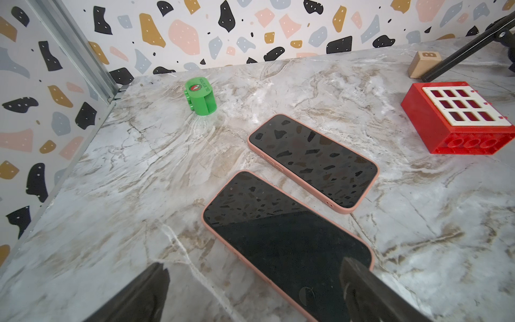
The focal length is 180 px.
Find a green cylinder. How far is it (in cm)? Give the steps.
Location: (201, 96)
Edges: (194, 77), (205, 115)
Apparent size = sqrt((205 - 194)^2 + (115 - 77)^2) = 40 px
Actual size ≈ 6.6 cm
Distance from the camera = focal length * actual size / apparent size = 180 * 6.6 / 40 = 29.7 cm
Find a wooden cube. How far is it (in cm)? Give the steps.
Location: (423, 64)
Edges: (415, 55), (428, 70)
Apparent size = sqrt((428 - 415)^2 + (70 - 55)^2) = 20 px
Actual size ≈ 3.1 cm
Distance from the camera = focal length * actual size / apparent size = 180 * 3.1 / 20 = 27.9 cm
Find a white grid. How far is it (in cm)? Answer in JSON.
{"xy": [460, 117], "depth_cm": 20.4}
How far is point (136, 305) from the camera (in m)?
0.07
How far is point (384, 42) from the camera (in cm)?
41.1
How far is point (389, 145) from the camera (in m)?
0.23
